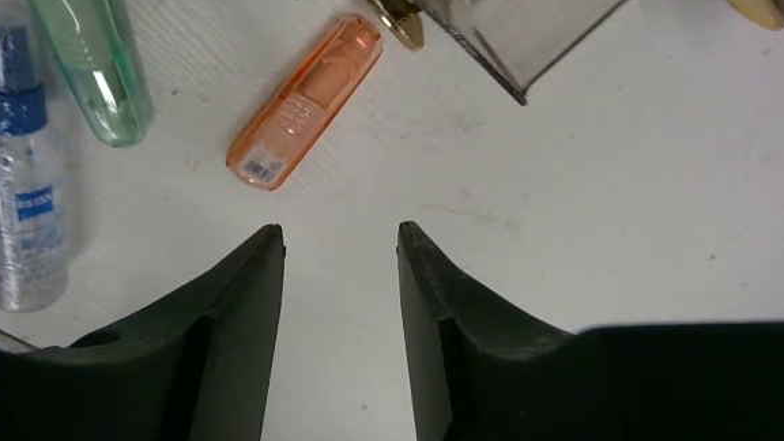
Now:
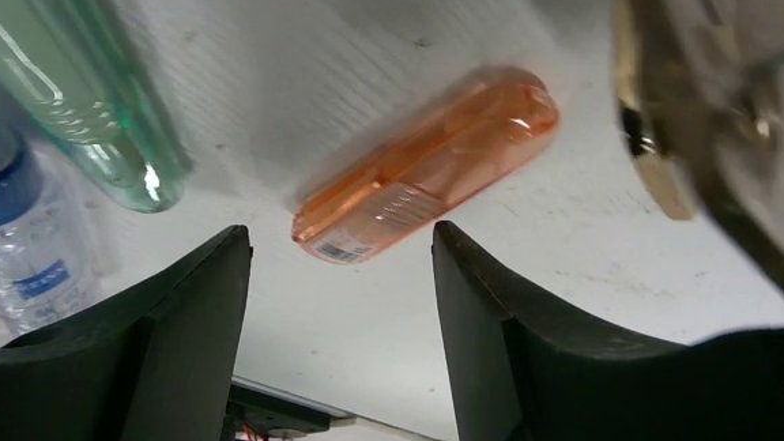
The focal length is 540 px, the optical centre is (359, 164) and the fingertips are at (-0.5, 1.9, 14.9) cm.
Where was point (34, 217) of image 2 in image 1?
[44, 137]
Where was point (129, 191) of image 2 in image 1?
[111, 119]
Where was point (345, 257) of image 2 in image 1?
[263, 176]
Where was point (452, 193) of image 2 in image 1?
[331, 102]
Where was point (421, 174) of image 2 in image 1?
[309, 85]
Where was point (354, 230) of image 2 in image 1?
[268, 143]
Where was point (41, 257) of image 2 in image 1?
[41, 175]
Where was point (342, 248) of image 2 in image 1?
[261, 164]
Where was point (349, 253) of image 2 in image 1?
[266, 170]
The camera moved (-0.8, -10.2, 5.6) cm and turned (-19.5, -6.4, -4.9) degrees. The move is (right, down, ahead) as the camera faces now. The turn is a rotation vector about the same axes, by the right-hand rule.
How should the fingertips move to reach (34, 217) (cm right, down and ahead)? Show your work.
Same point in image 1: (44, 137)
Lens distortion: small
With the camera's turn undone = (44, 137) rotated by (19.5, 6.4, 4.9) degrees = (109, -77)
Shift in y = -77 − 217 = -294 px
Pixels from centre = -77 − 164 = -241 px
Depth = (focal length × move down − pixels from centre × move ahead) / shift = (540 × (-10.2) − (-241) × 5.6) / (-294) = (-5508 − (-1349.6)) / (-294) = -4158.4 / (-294) = 14.1 cm
Right of the camera = (x − centre x) × depth / focal length = (34 − 359) × 14.1 / 540 = -8.5 cm
Down from the camera = (y − centre y) × depth / focal length = (217 − 164) × 14.1 / 540 = 1.4 cm
Offset = (right, down, depth) − fingertips = (-8.5, 1.4, 14.1) − (-0.5, 1.9, 14.9) = (-8.0, -0.5, -0.8) cm
Is that point where the fingertips would close? no
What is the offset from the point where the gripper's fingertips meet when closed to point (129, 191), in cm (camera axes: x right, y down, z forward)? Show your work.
Same point in image 1: (111, 119)
Lens distortion: small
With the camera's turn undone = (111, 119) rotated by (19.5, 6.4, 4.9) degrees = (174, -93)
Shift in y = -93 − 191 = -284 px
Pixels from centre = -93 − 164 = -257 px
Depth = (focal length × move down − pixels from centre × move ahead) / shift = (540 × (-10.2) − (-257) × 5.6) / (-284) = (-5508 − (-1439.2)) / (-284) = -4068.8 / (-284) = 14.3 cm
Right of the camera = (x − centre x) × depth / focal length = (129 − 359) × 14.3 / 540 = -6.1 cm
Down from the camera = (y − centre y) × depth / focal length = (191 − 164) × 14.3 / 540 = 0.7 cm
Offset = (right, down, depth) − fingertips = (-6.1, 0.7, 14.3) − (-0.5, 1.9, 14.9) = (-5.6, -1.2, -0.6) cm
Is that point where the fingertips would close? no
